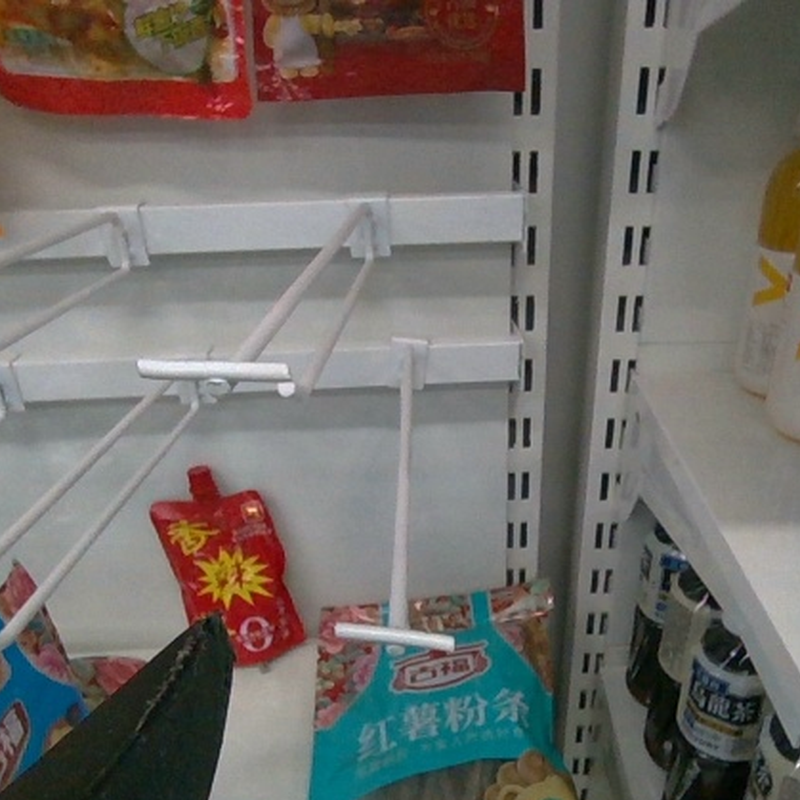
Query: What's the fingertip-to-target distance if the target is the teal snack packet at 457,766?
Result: 0.437 m
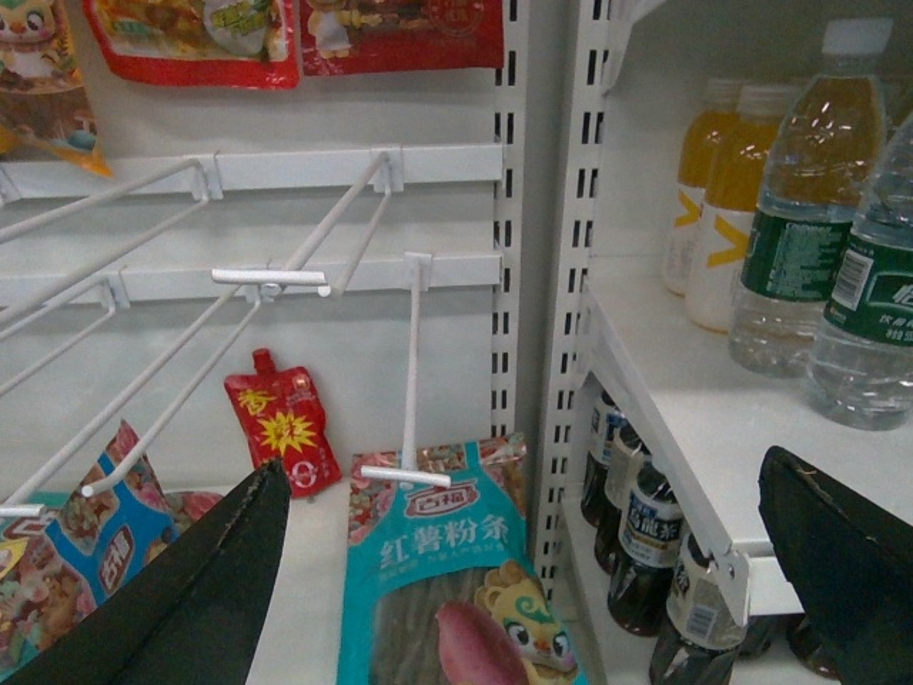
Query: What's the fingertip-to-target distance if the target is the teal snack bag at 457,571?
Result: 0.436 m
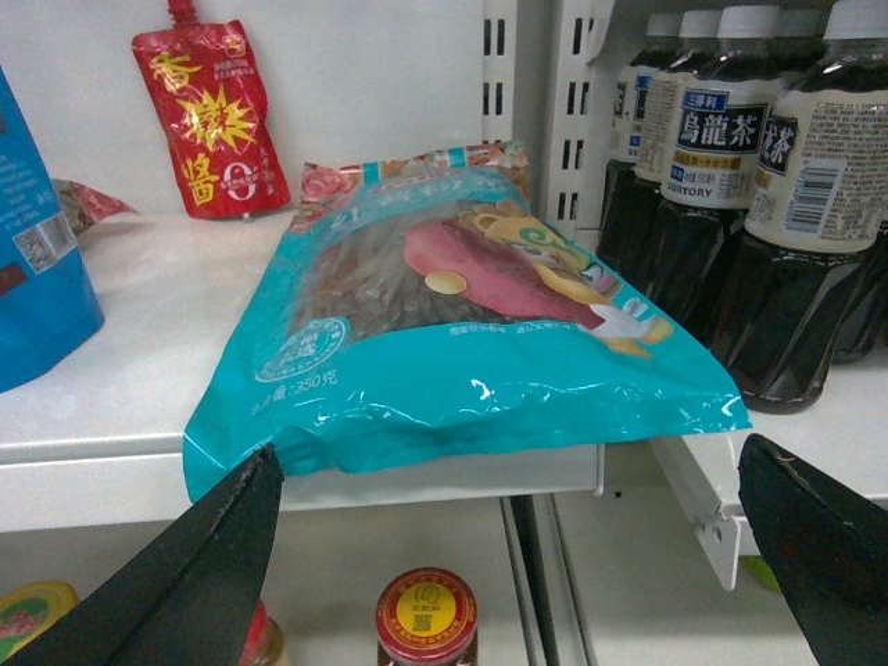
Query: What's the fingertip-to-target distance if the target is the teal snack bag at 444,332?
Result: 0.129 m
